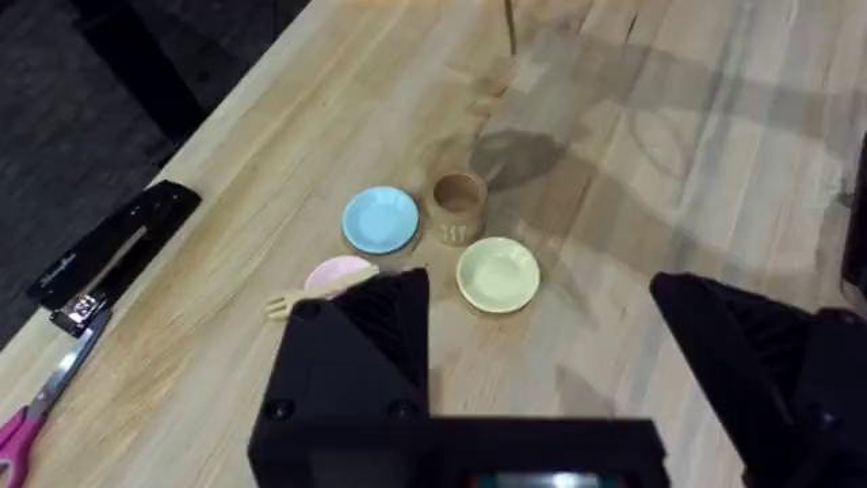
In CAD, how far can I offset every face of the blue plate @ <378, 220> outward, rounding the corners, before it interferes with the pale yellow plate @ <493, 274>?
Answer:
5.7 cm
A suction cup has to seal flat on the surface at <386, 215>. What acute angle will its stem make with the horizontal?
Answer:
84°
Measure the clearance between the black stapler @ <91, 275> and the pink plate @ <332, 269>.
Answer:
16.2 cm
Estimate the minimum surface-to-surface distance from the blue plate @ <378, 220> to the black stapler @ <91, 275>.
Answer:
16.5 cm
